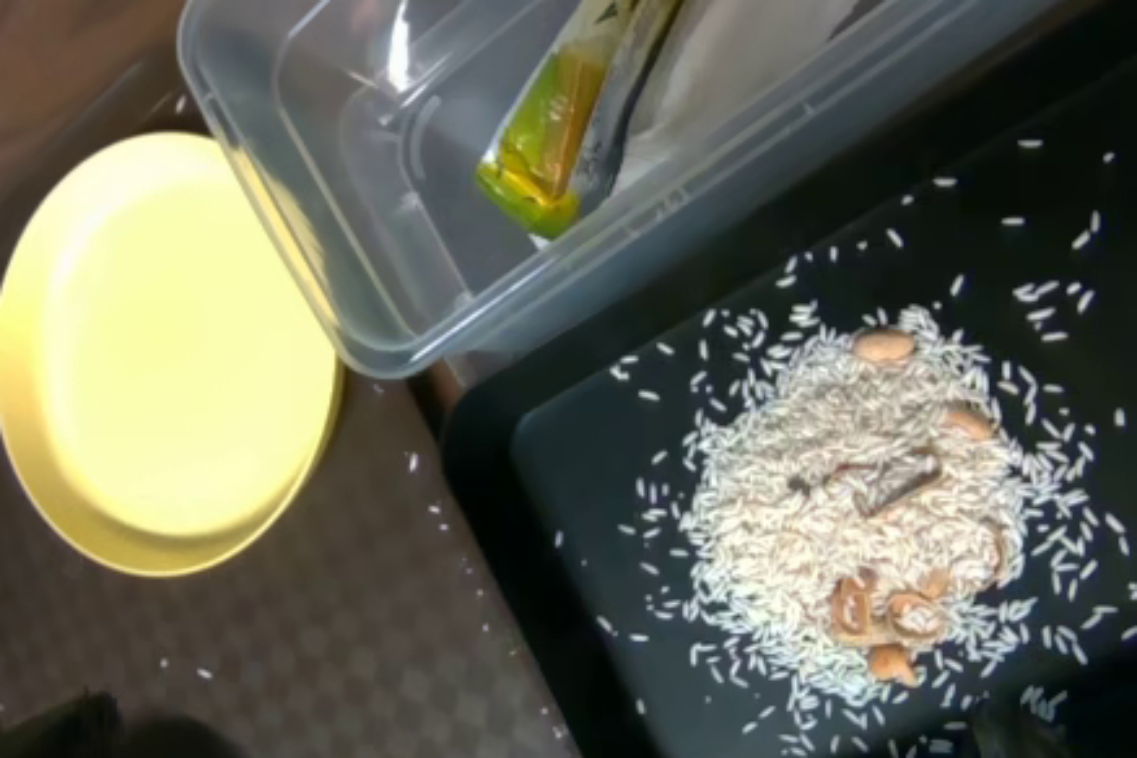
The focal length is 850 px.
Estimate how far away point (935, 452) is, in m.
0.263
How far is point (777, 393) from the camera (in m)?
0.281
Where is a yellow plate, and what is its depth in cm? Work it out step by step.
Pixel: (167, 369)
Edges: (50, 192), (248, 542)
Apparent size = √((248 - 50)² + (542 - 192)²) = 402 px
Actual size ≈ 18.3 cm
Distance = focal length · actual size / apparent size = 850 · 18.3 / 402 = 38.7 cm
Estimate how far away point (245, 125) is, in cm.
24.2
